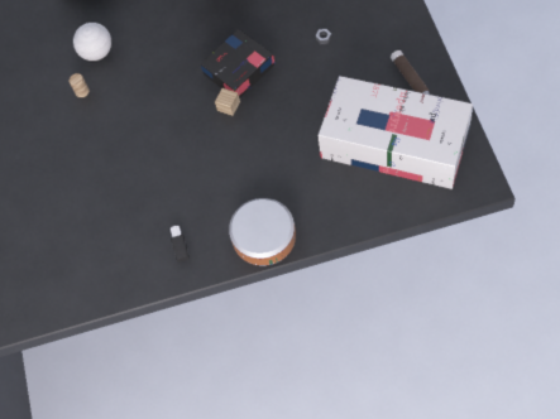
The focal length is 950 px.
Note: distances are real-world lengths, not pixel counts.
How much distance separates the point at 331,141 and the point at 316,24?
9.33 inches

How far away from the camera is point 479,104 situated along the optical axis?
213.6 cm

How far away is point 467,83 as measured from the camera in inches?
85.10

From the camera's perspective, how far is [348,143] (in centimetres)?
125.0

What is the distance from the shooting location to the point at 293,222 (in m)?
1.243

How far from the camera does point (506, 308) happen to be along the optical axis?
1.935 meters

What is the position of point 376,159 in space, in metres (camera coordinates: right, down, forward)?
(0.126, -0.066, 1.267)

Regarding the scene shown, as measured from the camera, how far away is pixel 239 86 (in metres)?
1.345

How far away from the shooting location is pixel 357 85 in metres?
1.283

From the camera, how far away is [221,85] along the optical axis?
1365 millimetres

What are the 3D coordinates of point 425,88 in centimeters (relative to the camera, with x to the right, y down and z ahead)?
(19.8, -16.6, 132.5)

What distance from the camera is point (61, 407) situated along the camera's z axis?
1932mm

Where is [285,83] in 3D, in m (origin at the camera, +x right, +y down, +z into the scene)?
(0.007, -0.181, 1.371)

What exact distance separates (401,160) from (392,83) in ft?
0.507

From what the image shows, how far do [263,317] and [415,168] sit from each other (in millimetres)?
797
